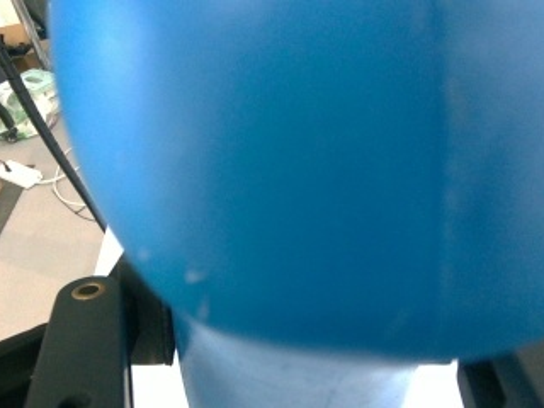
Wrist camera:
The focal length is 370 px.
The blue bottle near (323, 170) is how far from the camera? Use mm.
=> 47 mm
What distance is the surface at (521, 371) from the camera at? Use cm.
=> 6.6 cm
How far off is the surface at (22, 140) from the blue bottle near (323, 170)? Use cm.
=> 214.1 cm
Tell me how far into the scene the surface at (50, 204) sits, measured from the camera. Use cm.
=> 142.1 cm
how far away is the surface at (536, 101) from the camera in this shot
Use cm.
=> 4.6 cm
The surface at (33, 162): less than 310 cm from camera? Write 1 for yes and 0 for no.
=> 1
